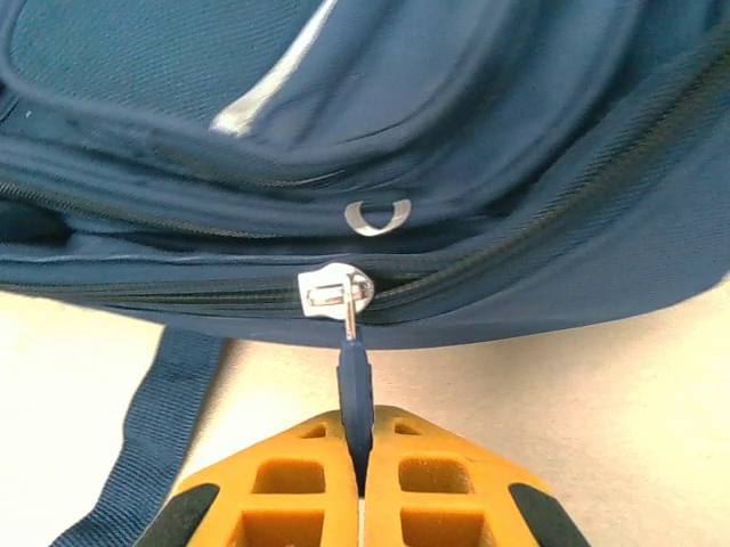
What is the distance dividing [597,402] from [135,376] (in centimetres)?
15.5

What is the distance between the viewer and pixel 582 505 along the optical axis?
11.5 cm

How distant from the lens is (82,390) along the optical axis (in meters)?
0.166

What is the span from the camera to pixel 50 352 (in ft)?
0.580

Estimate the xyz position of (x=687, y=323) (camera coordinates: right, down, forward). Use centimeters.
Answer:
(9.3, 1.5, 12.9)

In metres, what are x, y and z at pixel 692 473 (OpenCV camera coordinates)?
(0.083, 0.051, 0.113)

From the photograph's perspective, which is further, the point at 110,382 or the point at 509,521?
the point at 110,382

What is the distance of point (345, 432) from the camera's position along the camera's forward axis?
78 mm

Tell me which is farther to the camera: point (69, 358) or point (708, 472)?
point (69, 358)

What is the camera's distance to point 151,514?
0.460 ft

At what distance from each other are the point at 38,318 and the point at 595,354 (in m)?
0.213

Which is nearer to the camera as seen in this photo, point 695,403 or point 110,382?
point 695,403

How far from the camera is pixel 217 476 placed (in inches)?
2.58

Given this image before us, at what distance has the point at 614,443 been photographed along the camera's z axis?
119mm

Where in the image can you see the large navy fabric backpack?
(479, 149)

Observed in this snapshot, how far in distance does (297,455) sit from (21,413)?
156mm

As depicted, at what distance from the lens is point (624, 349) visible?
0.130 m

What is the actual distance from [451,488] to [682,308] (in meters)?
0.102
